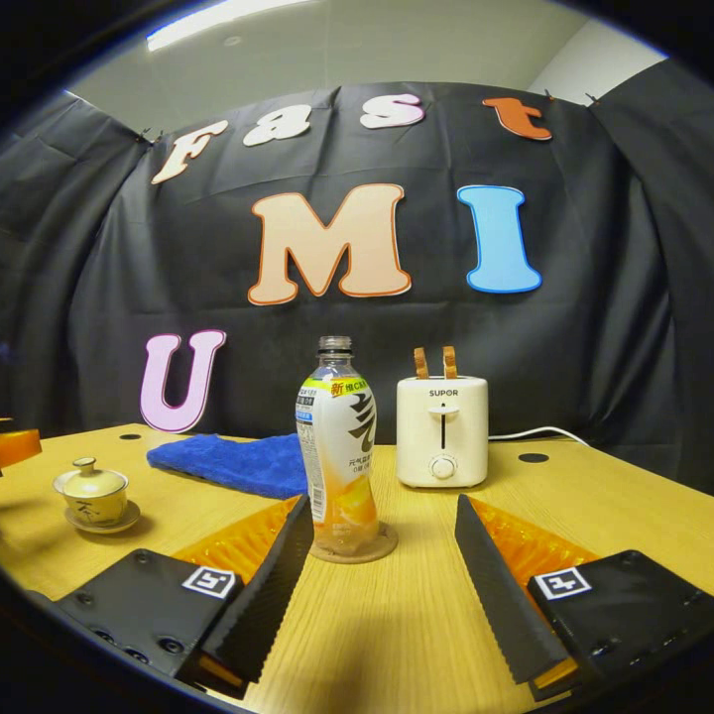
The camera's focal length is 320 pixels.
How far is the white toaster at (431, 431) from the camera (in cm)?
48.4
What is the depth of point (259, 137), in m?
0.772
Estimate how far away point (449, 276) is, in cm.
72.3
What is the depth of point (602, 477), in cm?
42.0
